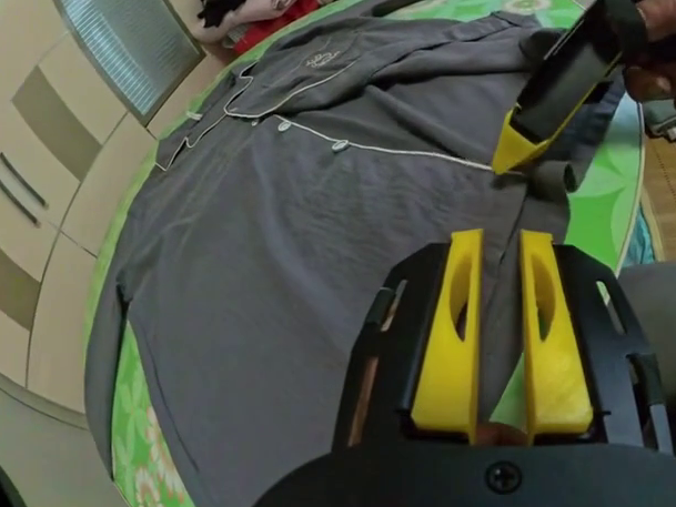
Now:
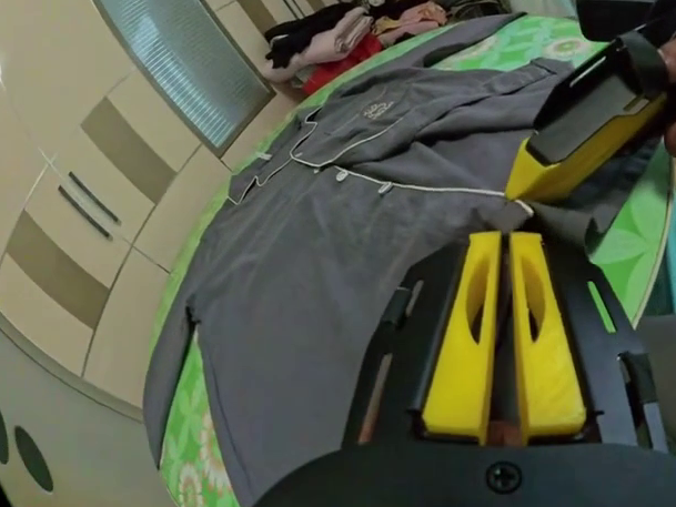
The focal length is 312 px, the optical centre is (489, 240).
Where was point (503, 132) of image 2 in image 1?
[469, 76]
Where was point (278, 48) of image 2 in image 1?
[212, 5]
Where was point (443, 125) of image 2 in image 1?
[401, 67]
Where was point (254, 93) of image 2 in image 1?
[183, 56]
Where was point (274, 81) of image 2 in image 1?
[205, 42]
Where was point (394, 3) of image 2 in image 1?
out of view
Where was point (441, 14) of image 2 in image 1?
out of view
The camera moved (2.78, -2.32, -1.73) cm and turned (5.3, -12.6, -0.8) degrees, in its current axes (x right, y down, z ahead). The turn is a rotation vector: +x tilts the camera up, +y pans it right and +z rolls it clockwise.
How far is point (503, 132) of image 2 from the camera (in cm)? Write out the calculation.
Match in image 1: (469, 76)
Lens distortion: too large to triangulate
Depth ≈ 32.3 cm
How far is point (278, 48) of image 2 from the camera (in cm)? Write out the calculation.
Match in image 1: (212, 5)
Lens distortion: too large to triangulate
Depth ≈ 114.1 cm
